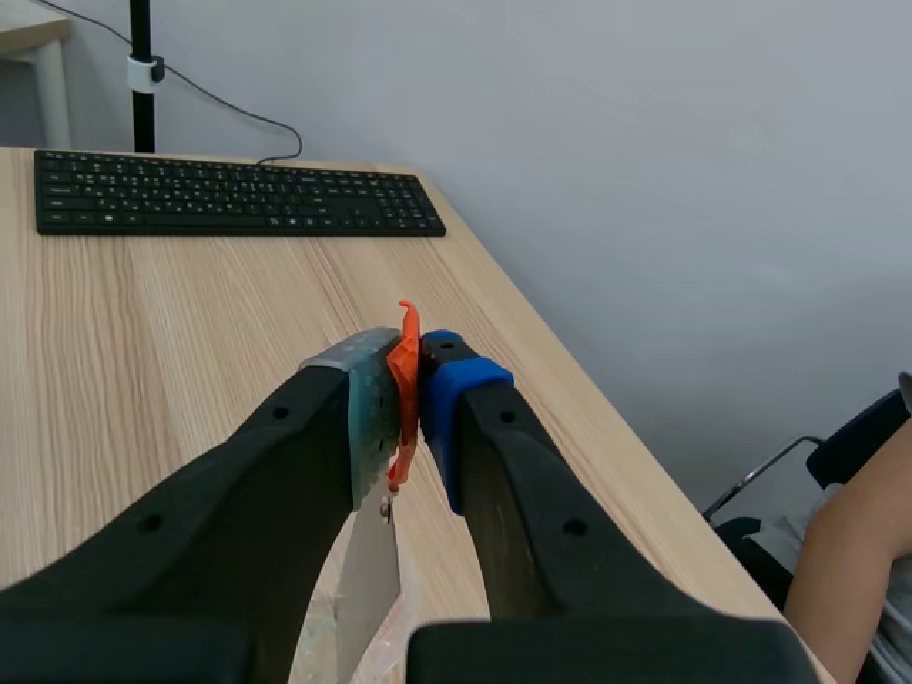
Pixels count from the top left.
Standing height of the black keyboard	0.019 m
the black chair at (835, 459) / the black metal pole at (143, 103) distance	0.999 m
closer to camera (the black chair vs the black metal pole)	the black metal pole
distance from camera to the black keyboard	0.506 m
